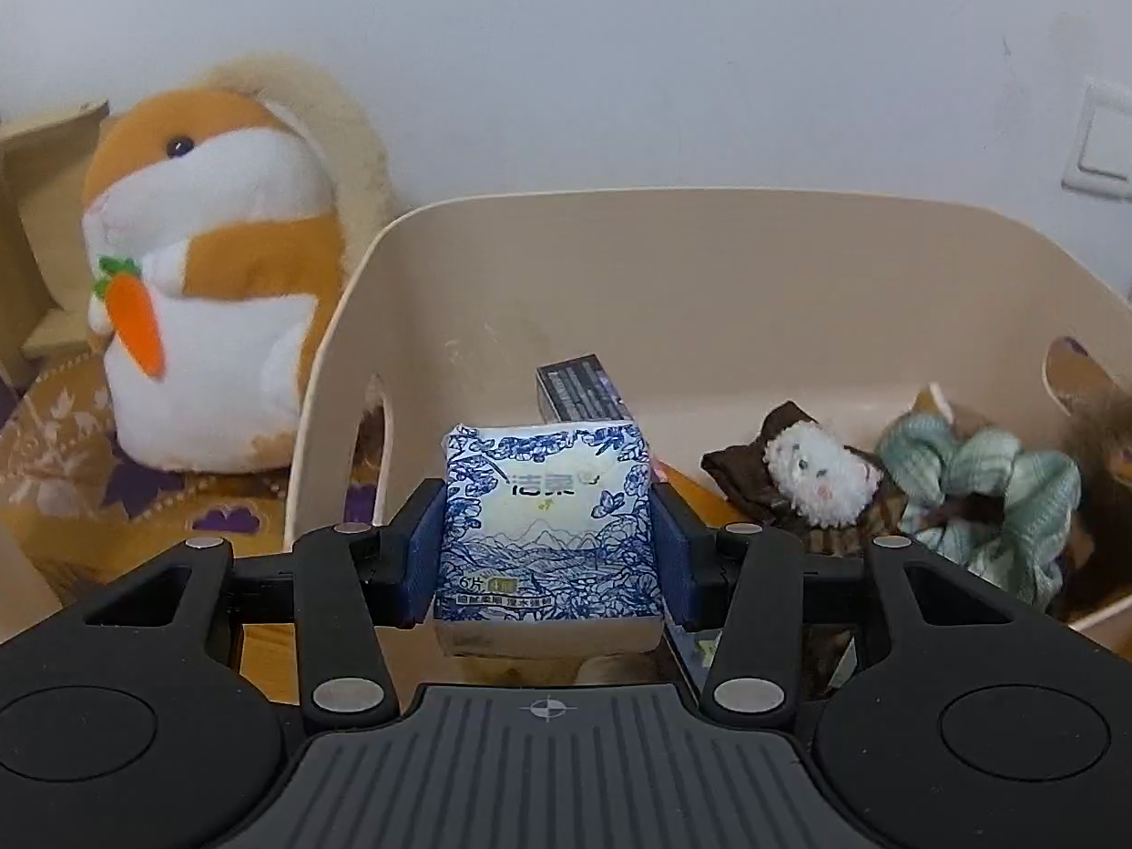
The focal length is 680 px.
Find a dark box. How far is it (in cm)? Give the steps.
Location: (580, 384)
Edges: (536, 388), (615, 388)
Span in pixels = 615 - 536 = 79 px
True span: about 2.9 cm
Distance from the camera = focal length * true span / span in pixels = 680 * 2.9 / 79 = 25.0 cm
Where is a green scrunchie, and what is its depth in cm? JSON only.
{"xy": [979, 490], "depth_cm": 18.2}
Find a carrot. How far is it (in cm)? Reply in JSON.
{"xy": [137, 325], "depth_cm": 22.7}
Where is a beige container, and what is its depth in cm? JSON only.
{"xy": [733, 249], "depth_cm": 27.9}
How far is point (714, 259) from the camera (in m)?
0.280
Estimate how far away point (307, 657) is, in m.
0.067
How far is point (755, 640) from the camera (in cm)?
7.0
